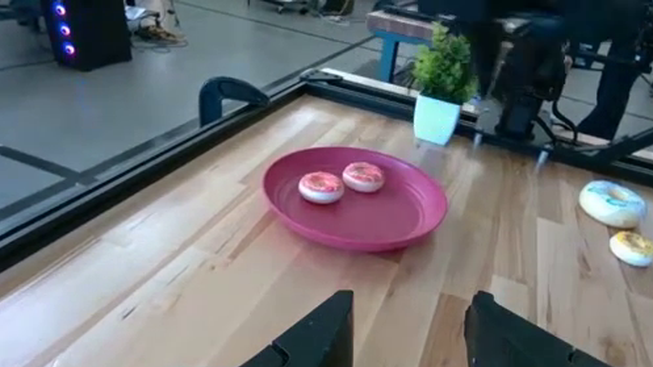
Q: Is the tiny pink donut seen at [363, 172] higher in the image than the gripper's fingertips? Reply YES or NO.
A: YES.
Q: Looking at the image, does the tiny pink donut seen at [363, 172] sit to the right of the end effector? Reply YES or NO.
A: NO
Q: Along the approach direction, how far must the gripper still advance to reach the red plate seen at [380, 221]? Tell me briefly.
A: 340 millimeters or so.
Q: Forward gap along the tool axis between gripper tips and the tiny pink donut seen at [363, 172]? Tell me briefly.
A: Around 404 millimeters forward.
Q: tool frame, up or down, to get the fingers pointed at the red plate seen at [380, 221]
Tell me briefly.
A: Go down.
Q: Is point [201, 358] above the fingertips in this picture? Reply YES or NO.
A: NO.
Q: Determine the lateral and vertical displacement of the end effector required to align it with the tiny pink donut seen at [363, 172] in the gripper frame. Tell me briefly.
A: It's 31 millimeters left and 41 millimeters down.
